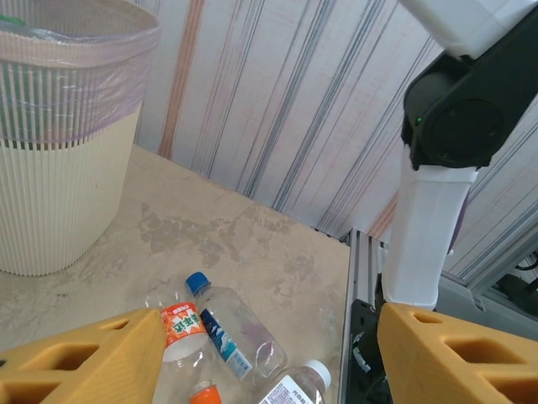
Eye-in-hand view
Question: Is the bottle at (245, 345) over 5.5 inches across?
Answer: No

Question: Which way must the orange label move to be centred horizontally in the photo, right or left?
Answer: Right

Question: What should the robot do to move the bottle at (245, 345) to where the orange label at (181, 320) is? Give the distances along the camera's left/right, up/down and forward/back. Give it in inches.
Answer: Left: 2.8 inches, then up: 1.4 inches, then back: 0.6 inches

